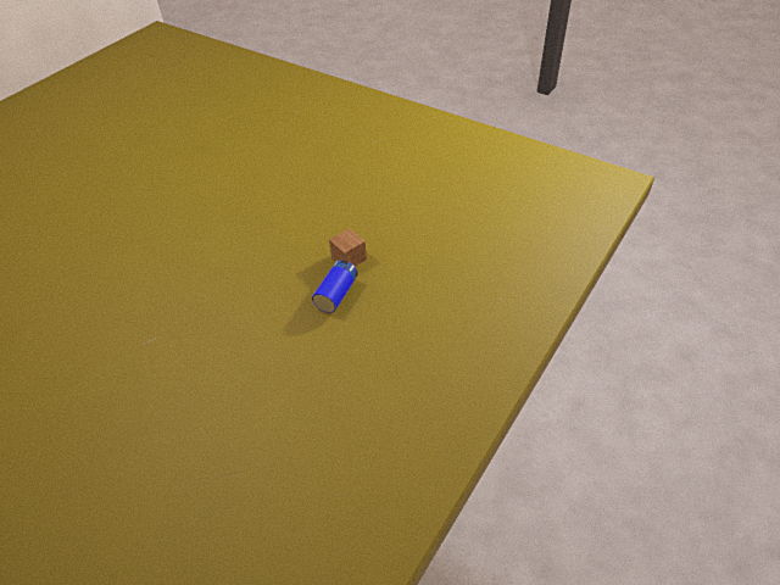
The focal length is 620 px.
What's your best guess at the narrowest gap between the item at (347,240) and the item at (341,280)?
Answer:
approximately 0.7 centimeters
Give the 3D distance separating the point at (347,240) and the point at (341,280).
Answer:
approximately 5.4 centimeters
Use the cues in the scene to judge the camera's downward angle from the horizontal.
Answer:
approximately 48°
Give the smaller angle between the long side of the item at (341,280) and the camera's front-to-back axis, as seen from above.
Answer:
approximately 26°
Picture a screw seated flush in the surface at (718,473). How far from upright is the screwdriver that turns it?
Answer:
approximately 0°
